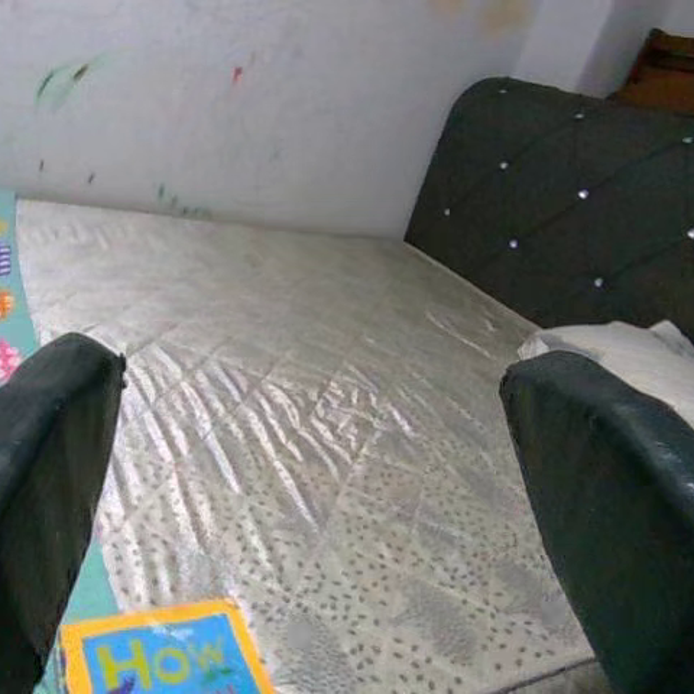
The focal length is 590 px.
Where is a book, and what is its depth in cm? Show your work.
Pixel: (164, 660)
Opposite edges: (61, 647), (255, 647)
Size in the image = 255 - 61 = 194 px
True size ~ 16.1 cm
Depth = focal length * true size / size in the image = 590 * 16.1 / 194 = 49.0 cm
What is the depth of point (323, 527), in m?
0.67
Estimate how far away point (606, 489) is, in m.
0.07
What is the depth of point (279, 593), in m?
0.57
